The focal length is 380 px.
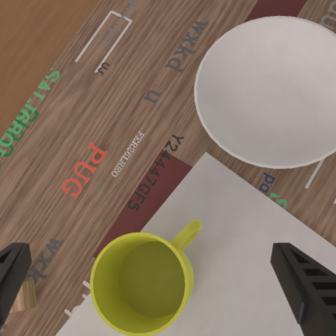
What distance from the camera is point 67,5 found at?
5.455 feet

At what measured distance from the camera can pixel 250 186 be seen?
0.454 m

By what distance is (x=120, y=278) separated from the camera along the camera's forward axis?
441 millimetres

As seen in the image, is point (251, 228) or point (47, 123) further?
point (47, 123)

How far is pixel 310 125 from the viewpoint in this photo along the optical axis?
46.0 cm

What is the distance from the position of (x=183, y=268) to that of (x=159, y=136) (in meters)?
0.196

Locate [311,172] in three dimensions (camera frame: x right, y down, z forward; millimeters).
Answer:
(169, 5, 452)

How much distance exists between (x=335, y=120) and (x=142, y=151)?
0.754 feet

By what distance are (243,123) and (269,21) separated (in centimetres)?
12.4

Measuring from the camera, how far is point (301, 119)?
18.30 inches

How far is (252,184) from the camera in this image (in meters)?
0.456

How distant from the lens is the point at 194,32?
0.515 metres

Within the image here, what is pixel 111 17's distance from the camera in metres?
0.536

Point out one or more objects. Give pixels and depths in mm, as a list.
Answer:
- mug [143,282]: 437 mm
- bowl [280,91]: 476 mm
- cube [25,297]: 428 mm

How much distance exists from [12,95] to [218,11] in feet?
4.254

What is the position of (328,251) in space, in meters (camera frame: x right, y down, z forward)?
(0.177, 0.093, 0.427)

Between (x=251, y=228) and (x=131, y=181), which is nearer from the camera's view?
(x=251, y=228)

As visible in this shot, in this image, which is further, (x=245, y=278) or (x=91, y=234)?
(x=91, y=234)
